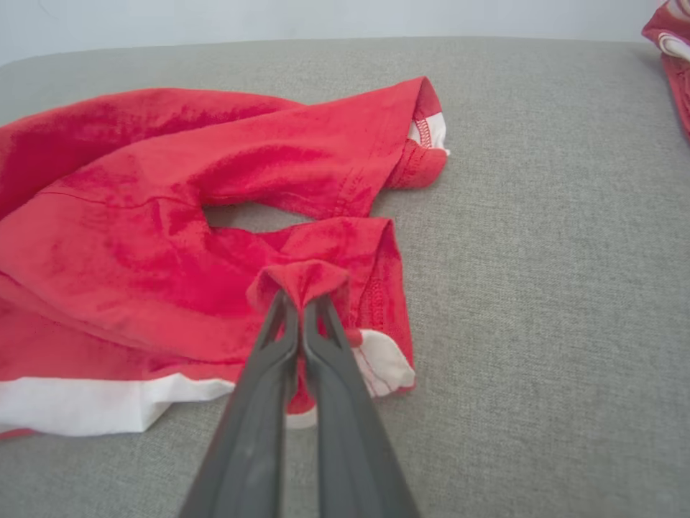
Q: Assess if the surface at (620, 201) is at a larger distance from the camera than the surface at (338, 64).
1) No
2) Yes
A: 1
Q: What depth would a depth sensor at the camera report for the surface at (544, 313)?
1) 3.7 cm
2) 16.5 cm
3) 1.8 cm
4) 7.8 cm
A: 2
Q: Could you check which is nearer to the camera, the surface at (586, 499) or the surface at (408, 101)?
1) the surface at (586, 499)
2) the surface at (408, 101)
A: 1
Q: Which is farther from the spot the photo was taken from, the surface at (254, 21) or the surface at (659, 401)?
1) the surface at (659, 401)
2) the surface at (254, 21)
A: 2
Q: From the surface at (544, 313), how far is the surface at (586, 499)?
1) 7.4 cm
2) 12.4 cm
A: 1
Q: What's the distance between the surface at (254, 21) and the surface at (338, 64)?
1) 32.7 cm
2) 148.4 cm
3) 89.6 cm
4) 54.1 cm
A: 1
